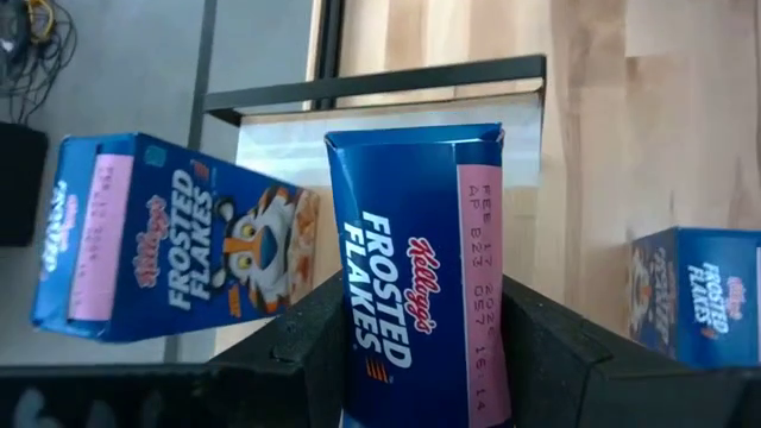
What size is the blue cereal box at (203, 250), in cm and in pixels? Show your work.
Actual size ≈ 12.3 cm
Endpoints: (48, 224), (310, 269)
Apparent size = √((310 - 48)² + (269 - 224)²) = 266 px
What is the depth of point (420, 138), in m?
0.08
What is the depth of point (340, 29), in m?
0.42
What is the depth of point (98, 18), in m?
1.99
